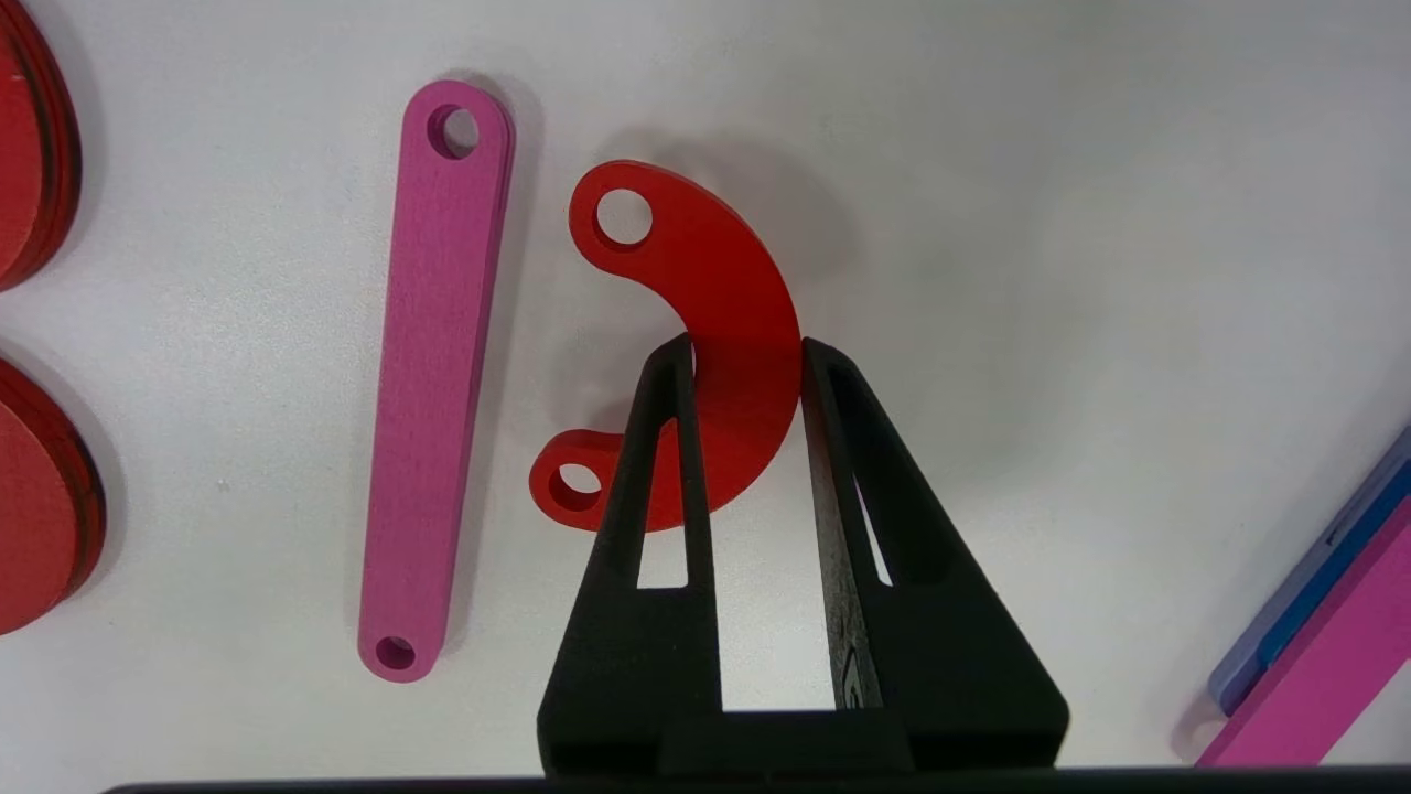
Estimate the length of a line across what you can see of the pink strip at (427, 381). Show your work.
Real size ~ 2.0 cm
Endpoints: (380, 376), (479, 387)
Size in the image = sqrt((479 - 380)**2 + (387 - 376)**2) = 100 px
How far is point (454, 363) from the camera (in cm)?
13.7
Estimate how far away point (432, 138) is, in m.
0.126
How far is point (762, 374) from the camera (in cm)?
12.2
